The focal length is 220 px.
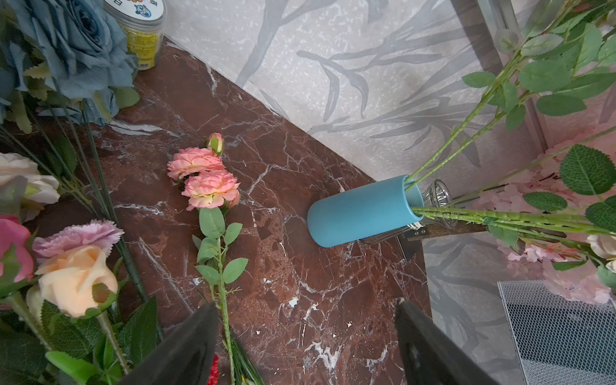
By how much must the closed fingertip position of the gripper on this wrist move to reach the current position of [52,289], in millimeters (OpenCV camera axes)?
(-204, 23, 77)

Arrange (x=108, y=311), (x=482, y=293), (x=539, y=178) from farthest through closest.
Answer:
(x=482, y=293) → (x=539, y=178) → (x=108, y=311)

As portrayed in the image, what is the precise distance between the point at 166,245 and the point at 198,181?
9.5 cm

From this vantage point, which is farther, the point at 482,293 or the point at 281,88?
the point at 482,293

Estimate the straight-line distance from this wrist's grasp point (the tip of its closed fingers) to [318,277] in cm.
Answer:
37.3

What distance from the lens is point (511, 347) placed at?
598 millimetres

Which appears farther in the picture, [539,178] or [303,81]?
[539,178]

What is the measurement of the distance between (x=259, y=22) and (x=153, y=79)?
7.81 inches

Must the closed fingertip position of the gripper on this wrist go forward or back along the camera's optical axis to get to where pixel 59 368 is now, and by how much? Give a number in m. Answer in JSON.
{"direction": "forward", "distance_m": 0.080}

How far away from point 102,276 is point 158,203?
0.424 ft

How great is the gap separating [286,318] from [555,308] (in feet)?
2.062

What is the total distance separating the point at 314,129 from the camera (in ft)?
1.879

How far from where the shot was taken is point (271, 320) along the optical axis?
36.0 centimetres

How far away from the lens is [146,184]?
0.303m

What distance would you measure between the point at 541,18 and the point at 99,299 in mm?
488

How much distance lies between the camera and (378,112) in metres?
0.520

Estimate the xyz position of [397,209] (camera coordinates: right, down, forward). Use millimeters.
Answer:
(139, 26, 330)

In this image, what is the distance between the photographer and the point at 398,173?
72.2cm

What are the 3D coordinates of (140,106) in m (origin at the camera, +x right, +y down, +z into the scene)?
(-0.252, -0.120, 0.325)

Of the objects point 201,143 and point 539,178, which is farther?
point 539,178

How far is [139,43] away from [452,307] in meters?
1.015

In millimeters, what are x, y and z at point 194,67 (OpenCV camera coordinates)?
(-211, -218, 404)

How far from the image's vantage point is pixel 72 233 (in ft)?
0.666

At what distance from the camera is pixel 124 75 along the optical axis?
0.233 m

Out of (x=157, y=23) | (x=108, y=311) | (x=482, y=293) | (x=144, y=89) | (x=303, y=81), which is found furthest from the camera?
(x=482, y=293)

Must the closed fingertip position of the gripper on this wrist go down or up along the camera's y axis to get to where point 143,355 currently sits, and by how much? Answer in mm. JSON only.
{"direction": "down", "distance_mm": 101}

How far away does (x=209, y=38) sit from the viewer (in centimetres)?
40.7
